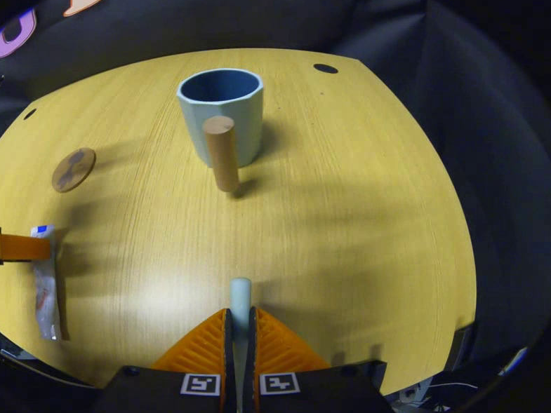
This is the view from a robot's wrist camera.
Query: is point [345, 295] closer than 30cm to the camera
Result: yes
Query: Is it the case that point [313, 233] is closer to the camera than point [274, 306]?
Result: no
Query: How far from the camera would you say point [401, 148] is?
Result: Roughly 29.4cm.
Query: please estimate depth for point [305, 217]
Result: About 22.2cm.
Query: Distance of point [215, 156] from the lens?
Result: Point [215, 156] sits about 15.8cm away.
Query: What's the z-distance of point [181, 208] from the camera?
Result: Somewhere near 21.4cm.
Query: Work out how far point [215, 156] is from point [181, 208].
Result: 8.8cm
